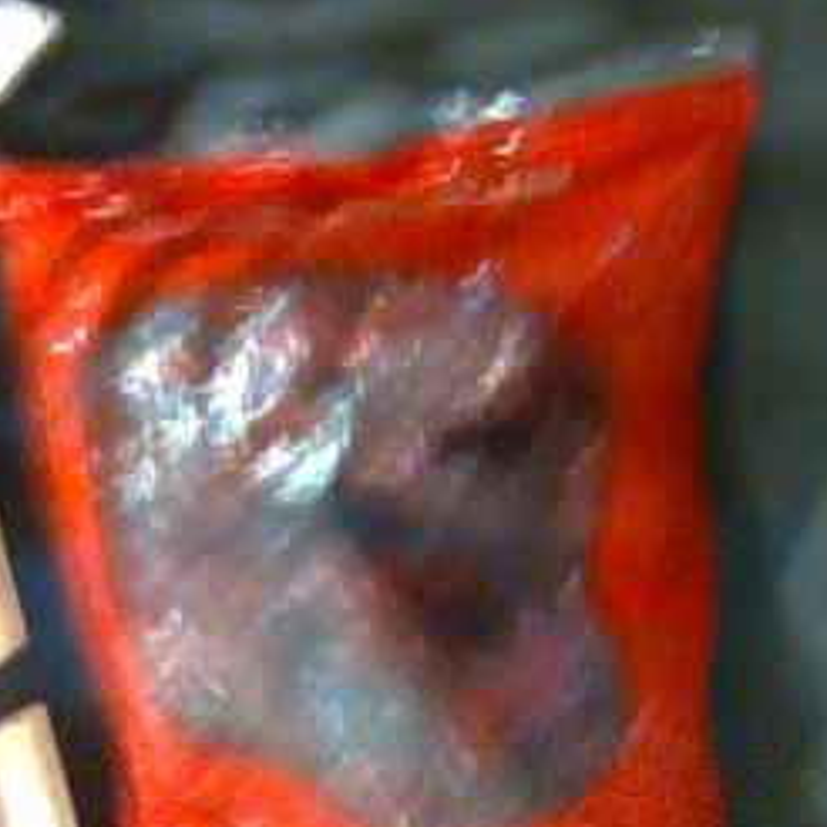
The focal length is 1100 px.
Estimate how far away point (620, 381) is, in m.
0.13
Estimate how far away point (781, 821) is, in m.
0.16
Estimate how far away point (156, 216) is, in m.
0.14
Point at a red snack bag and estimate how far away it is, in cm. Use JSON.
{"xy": [361, 354], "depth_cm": 13.3}
